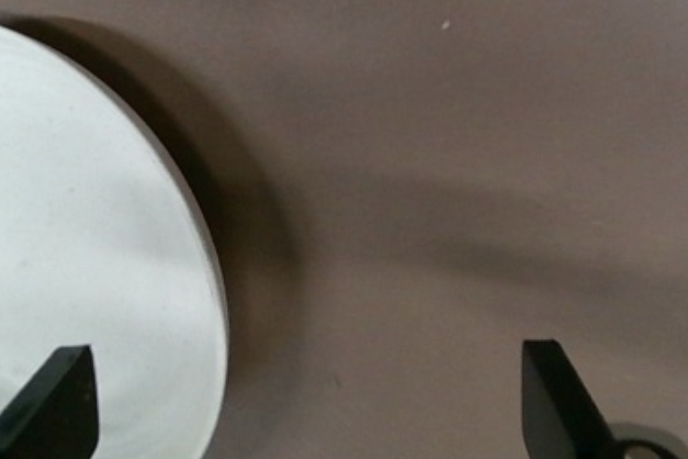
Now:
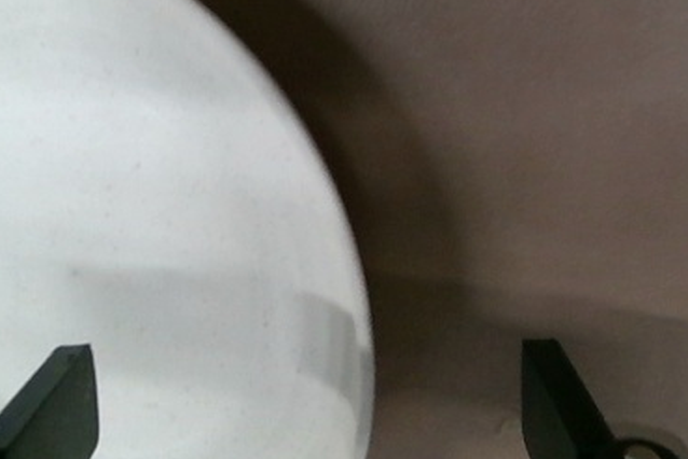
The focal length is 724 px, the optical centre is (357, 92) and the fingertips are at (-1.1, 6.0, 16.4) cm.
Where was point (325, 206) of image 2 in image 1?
[203, 228]
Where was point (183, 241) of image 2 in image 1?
[105, 246]
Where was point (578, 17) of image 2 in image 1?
[376, 114]
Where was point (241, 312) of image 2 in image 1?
[146, 298]
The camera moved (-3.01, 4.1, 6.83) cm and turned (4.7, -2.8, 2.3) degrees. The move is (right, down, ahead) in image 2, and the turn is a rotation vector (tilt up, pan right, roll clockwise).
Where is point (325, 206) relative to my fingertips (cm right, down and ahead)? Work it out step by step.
In image 1: (203, 228)
Lens distortion: small
Corrected for the turn = (203, 228) rotated by (-4.7, 2.8, -2.3) degrees = (244, 295)
Shift in y = 295 - 206 = 89 px
Pixels from centre = 295 - 92 = 203 px
Depth = (focal length * move down - pixels from centre * move ahead) / shift = (724 * 4.1 - 203 * 6.83) / 89 = (2968.4 - 1386.49) / 89 = 1581.91 / 89 = 17.8 cm
Right of the camera = (x - centre x) * depth / focal length = (325 - 357) * 17.8 / 724 = -0.8 cm
Down from the camera = (y - centre y) * depth / focal length = (206 - 92) * 17.8 / 724 = 2.8 cm
From the fingertips = (right, down, depth) - fingertips = (-0.8, 2.8, 17.8) - (-1.1, 6.0, 16.4) = (0.3, -3.2, 1.4) cm
Would the fingertips close on that exact spot? no
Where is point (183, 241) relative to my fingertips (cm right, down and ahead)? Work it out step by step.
In image 1: (105, 246)
Lens distortion: small
Corrected for the turn = (105, 246) rotated by (-4.7, 2.8, -2.3) degrees = (147, 316)
Shift in y = 316 - 241 = 75 px
Pixels from centre = 316 - 92 = 224 px
Depth = (focal length * move down - pixels from centre * move ahead) / shift = (724 * 4.1 - 224 * 6.83) / 75 = (2968.4 - 1529.92) / 75 = 1438.48 / 75 = 19.2 cm
Right of the camera = (x - centre x) * depth / focal length = (183 - 357) * 19.2 / 724 = -4.6 cm
Down from the camera = (y - centre y) * depth / focal length = (241 - 92) * 19.2 / 724 = 4.0 cm
From the fingertips = (right, down, depth) - fingertips = (-4.6, 4.0, 19.2) - (-1.1, 6.0, 16.4) = (-3.5, -2.0, 2.8) cm
Would the fingertips close on that exact spot? no
